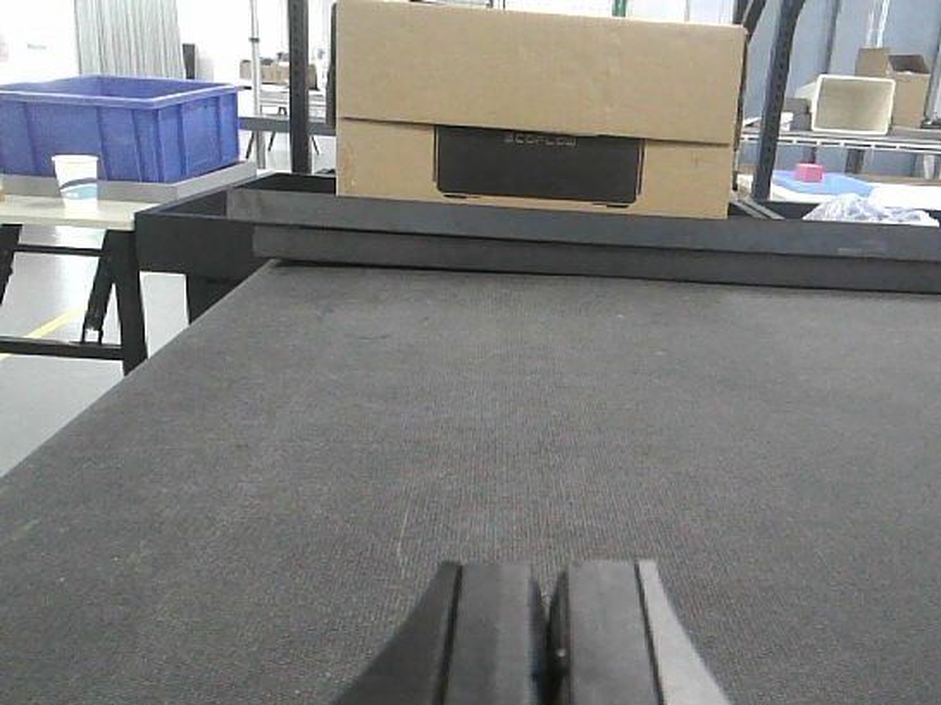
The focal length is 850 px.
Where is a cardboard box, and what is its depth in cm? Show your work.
Location: (536, 112)
Endpoints: (336, 96), (738, 123)
Apparent size = sqrt((738 - 336)^2 + (123 - 96)^2) = 403 px
Real size ≈ 45.0 cm
Distance = focal length * real size / apparent size = 850 * 45.0 / 403 = 94.9 cm
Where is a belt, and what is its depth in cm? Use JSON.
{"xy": [690, 395], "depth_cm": 64.0}
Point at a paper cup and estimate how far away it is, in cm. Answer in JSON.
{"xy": [74, 174], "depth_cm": 136.4}
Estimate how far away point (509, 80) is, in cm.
93.3
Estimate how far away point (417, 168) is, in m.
0.95
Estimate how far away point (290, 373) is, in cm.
64.2
